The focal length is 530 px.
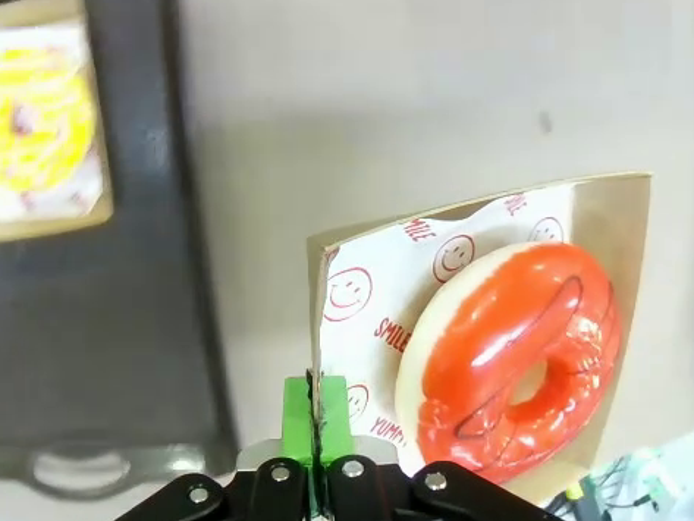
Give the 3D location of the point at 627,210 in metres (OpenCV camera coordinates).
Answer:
(0.101, -0.017, 0.173)

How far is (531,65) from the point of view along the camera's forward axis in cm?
35.8

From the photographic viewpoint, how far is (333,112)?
0.34 metres

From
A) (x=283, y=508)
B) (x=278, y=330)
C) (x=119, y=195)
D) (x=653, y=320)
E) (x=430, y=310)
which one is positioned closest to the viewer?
(x=283, y=508)

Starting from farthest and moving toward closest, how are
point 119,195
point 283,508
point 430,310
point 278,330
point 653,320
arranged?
point 653,320
point 278,330
point 119,195
point 430,310
point 283,508

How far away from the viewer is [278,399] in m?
0.40

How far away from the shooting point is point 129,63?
307 millimetres

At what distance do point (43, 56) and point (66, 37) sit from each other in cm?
1.8

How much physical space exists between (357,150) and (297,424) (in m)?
0.26

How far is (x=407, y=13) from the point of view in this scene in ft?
1.09

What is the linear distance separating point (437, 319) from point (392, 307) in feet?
0.05

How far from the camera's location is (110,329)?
1.171 feet

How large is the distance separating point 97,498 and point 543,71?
498mm

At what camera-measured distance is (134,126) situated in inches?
12.58

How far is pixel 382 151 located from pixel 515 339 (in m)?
0.23

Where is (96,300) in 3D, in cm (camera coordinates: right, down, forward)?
(-17.7, 2.9, 34.8)

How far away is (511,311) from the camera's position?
0.15 m

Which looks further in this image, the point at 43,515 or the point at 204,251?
the point at 43,515

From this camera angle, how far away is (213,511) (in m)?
0.09

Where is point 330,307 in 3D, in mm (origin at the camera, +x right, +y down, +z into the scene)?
(-5, 13, 152)

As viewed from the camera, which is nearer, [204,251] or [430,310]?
[430,310]

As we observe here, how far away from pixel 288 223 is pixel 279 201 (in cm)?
1.7

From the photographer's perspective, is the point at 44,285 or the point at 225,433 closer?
the point at 44,285
